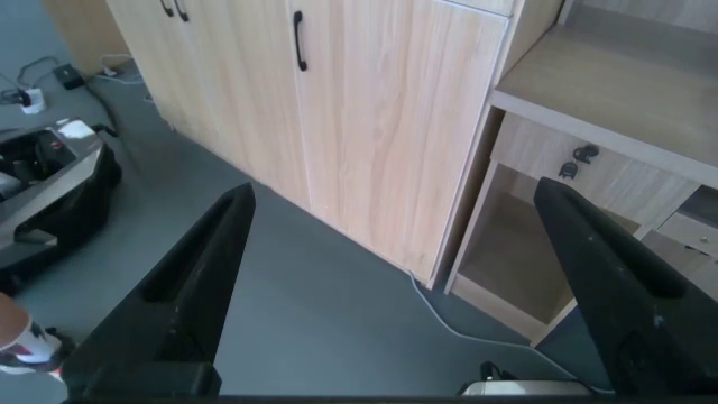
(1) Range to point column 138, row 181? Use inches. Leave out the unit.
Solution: 48.4
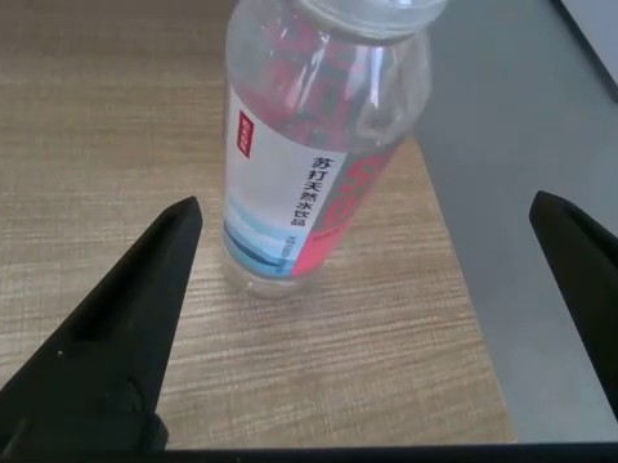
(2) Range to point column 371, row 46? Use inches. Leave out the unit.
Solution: 3.7
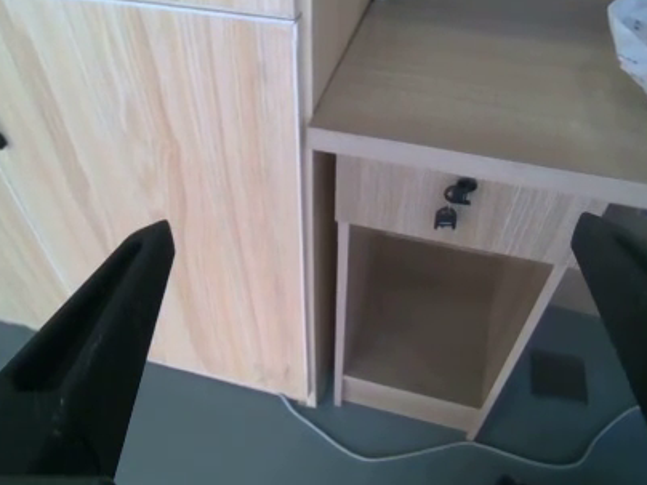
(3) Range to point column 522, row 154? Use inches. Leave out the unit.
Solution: 20.0
